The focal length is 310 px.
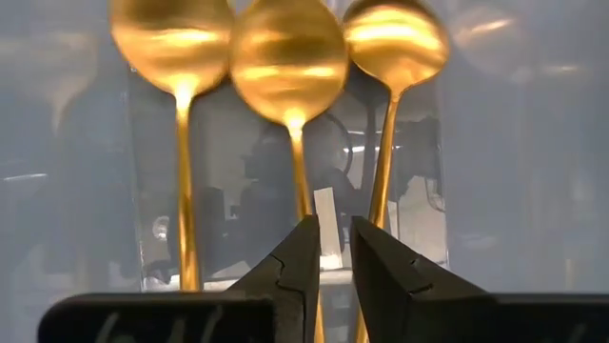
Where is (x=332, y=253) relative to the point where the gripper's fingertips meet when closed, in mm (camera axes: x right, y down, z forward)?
(2, 18, 36)

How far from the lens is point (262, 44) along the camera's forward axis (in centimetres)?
12.0

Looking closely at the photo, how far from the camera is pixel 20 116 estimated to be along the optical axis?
12.9 centimetres

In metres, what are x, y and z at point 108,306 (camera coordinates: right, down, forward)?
(-0.022, 0.015, 0.035)

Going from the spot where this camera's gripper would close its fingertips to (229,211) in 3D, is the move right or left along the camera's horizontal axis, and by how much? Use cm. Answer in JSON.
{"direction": "left", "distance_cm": 4.5}

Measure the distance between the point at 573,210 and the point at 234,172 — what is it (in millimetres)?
179

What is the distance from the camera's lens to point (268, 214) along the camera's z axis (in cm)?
14.2

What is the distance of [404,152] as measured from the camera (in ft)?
0.50

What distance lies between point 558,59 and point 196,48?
0.593 ft

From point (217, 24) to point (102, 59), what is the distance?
5.5 cm

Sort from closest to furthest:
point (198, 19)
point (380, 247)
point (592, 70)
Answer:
point (380, 247)
point (198, 19)
point (592, 70)

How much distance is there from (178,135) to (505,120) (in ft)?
0.53

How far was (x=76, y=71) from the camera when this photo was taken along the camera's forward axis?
131 mm

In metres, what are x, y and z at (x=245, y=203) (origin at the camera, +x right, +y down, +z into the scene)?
(-0.028, 0.013, 0.141)

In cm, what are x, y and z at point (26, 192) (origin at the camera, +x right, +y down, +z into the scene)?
(-12.0, 0.8, 13.0)

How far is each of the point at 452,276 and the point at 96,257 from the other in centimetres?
14.3

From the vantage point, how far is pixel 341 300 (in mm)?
148

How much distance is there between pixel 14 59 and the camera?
5.05 inches

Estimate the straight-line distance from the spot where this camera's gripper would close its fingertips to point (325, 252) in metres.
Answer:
0.04

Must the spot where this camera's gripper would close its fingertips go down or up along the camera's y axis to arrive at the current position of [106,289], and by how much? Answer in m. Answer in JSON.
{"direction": "down", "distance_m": 0.032}

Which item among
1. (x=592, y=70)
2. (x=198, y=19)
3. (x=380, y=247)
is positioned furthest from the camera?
(x=592, y=70)

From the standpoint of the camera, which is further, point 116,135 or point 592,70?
point 592,70

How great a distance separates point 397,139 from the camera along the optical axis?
0.493 ft

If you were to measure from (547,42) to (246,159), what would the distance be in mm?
167

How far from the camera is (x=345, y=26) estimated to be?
133 millimetres

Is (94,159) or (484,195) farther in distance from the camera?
(484,195)

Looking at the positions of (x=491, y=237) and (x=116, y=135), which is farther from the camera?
(x=491, y=237)
